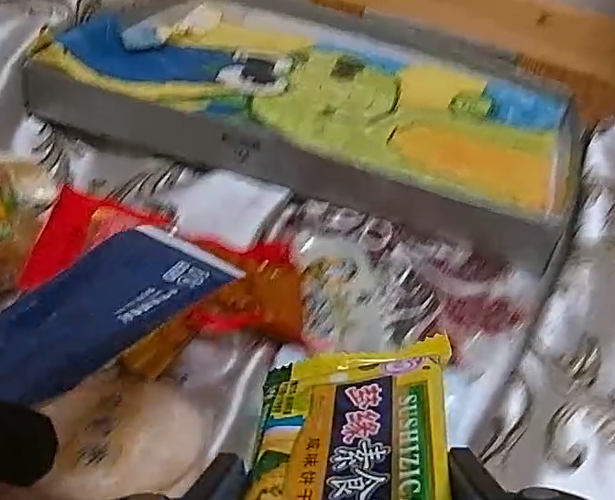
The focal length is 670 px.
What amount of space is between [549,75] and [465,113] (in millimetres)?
101

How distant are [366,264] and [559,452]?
0.448 ft

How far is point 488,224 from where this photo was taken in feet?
1.139

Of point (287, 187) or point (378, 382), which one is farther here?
point (287, 187)

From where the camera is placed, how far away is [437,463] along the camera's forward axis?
0.119 meters

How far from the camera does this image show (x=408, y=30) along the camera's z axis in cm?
57.0

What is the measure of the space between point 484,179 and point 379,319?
15.9 cm

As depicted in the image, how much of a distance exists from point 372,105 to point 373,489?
41.6 centimetres

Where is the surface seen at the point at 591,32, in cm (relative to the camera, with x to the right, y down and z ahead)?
(24.1, -19.1, 52.9)

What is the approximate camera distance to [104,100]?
1.301 ft

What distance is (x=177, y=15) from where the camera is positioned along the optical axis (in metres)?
0.568

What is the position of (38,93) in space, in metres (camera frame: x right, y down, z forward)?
(-0.177, -0.105, 0.415)

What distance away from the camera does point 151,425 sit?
0.247m

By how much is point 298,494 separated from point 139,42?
1.516 ft

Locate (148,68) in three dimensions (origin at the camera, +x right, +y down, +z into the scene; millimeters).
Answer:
(-122, -140, 500)

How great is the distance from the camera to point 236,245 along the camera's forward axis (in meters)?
0.348

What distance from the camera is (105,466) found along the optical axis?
22.7cm

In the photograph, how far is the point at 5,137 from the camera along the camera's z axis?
1.297ft

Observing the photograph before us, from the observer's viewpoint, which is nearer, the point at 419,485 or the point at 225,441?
the point at 419,485

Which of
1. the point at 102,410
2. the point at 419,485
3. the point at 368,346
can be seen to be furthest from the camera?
the point at 368,346

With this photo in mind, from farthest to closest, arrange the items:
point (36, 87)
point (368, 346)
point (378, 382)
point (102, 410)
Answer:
point (36, 87) > point (368, 346) > point (102, 410) > point (378, 382)

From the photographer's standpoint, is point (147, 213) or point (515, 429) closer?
point (515, 429)

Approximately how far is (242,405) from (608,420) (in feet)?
0.531
